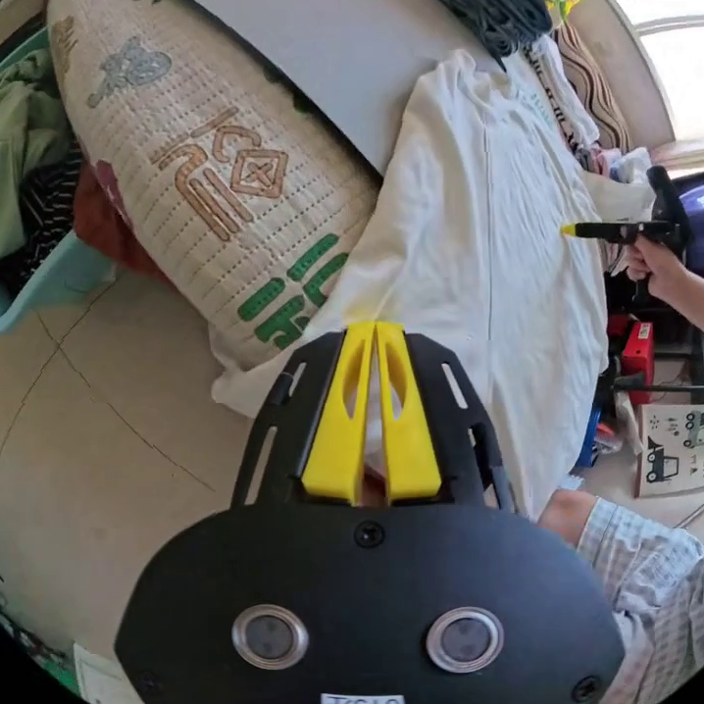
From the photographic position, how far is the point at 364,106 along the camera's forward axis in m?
0.149

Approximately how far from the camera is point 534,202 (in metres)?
0.268

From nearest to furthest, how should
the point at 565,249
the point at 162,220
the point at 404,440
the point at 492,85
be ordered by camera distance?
the point at 404,440
the point at 162,220
the point at 492,85
the point at 565,249

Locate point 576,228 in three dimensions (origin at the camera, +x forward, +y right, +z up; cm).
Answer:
(28.7, 32.5, 17.1)

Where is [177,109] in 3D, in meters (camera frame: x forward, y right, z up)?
(0.108, -0.115, 0.144)

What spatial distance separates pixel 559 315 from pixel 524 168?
206 millimetres

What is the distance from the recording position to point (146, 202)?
12.5 centimetres

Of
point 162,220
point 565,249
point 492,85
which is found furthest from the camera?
point 565,249

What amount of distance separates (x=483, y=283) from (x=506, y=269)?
0.177 feet

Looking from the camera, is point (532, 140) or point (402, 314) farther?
point (532, 140)

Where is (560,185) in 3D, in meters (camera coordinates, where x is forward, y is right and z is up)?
(0.316, 0.345, 0.269)

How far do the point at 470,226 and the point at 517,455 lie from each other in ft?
0.821

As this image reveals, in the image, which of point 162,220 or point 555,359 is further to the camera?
point 555,359

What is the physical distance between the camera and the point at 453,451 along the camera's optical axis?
69 mm

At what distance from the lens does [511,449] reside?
263 mm

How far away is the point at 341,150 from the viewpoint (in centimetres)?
15.5

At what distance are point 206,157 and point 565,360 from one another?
46.9 cm

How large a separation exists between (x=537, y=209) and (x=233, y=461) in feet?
2.499

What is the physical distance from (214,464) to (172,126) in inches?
25.70

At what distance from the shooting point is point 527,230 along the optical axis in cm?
25.6

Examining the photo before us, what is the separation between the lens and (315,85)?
12.9 centimetres

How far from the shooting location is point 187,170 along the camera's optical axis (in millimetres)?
122

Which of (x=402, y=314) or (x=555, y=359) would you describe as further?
(x=555, y=359)
